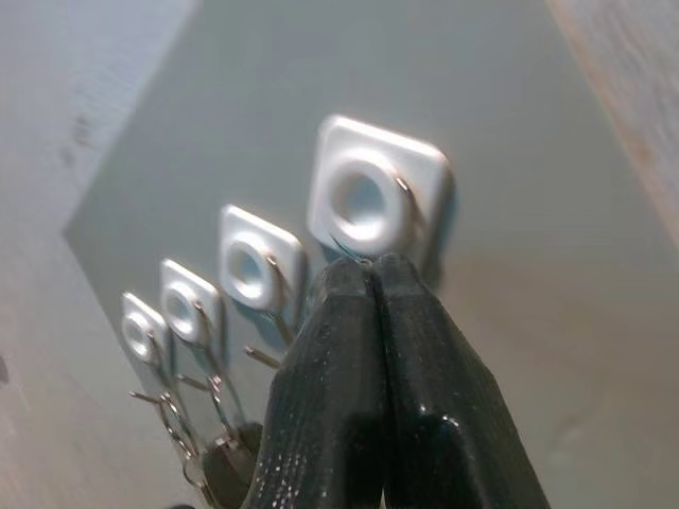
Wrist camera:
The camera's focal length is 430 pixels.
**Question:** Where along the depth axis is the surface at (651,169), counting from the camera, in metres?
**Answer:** Close to 0.084 m.

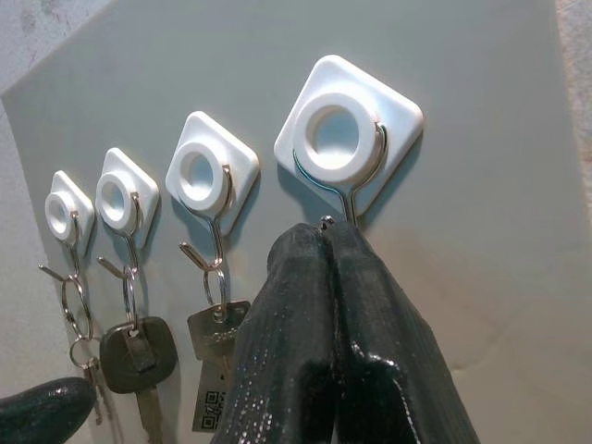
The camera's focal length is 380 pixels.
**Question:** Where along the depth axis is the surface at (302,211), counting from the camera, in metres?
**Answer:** Close to 0.130 m.

